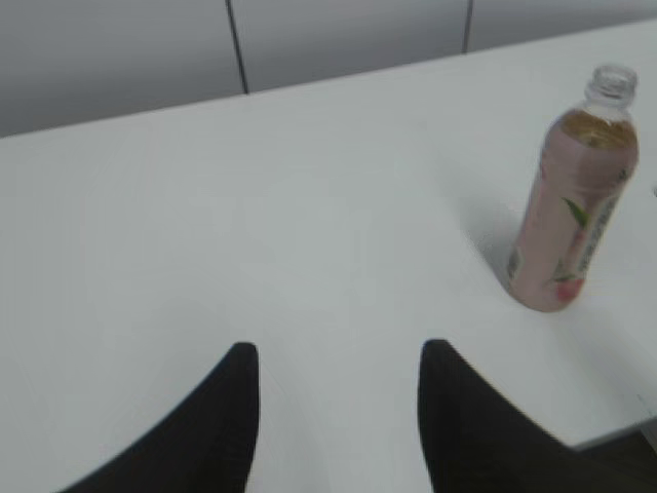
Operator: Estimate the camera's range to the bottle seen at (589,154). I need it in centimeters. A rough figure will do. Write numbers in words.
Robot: thirty-three centimetres
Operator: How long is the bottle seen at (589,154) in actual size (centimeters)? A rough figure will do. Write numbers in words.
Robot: twenty centimetres
